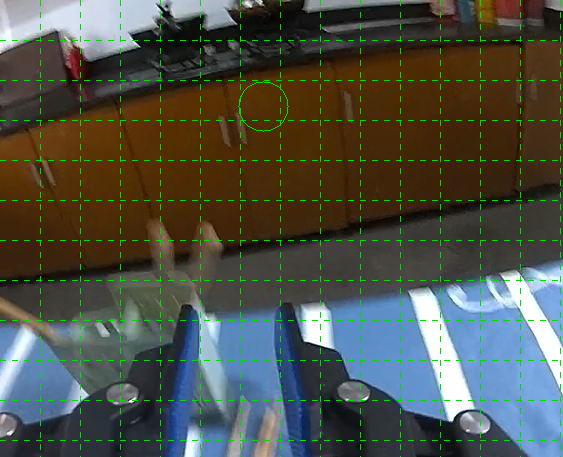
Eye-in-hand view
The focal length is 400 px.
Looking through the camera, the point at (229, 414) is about 0.36m away.
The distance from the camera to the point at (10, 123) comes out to 1.26m.
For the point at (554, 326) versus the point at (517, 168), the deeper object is the point at (517, 168).
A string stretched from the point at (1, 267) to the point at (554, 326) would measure 2.00m.
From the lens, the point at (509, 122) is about 1.41m away.
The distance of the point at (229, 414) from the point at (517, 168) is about 1.65m.
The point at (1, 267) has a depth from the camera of 1.55m.
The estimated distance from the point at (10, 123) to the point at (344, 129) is 1.27m.
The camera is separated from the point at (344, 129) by 1.38m.
